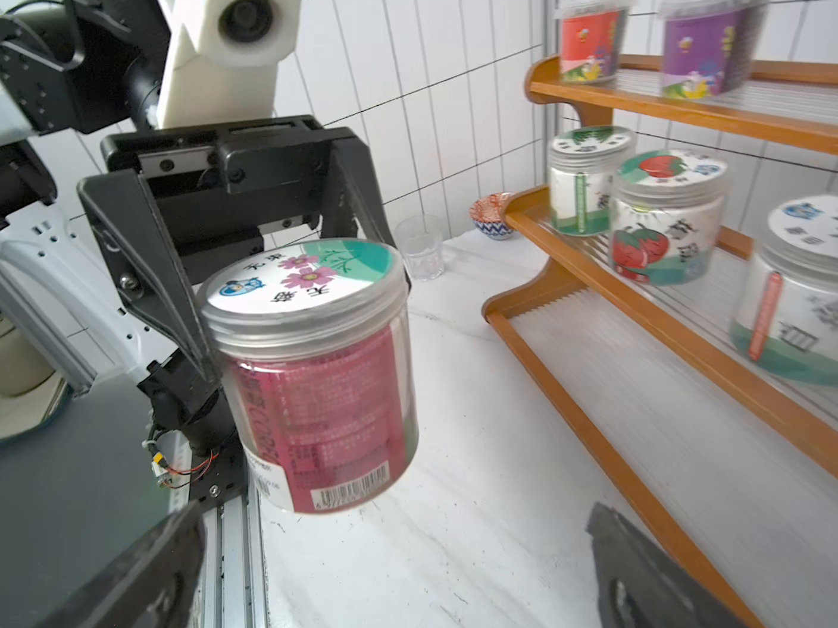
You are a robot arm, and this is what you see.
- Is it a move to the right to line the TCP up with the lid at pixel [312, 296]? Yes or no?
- no
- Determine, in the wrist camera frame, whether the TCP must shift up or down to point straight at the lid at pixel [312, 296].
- up
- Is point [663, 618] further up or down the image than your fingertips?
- down
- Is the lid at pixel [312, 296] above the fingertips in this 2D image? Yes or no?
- yes
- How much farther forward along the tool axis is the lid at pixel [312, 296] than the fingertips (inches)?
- ~2.2in
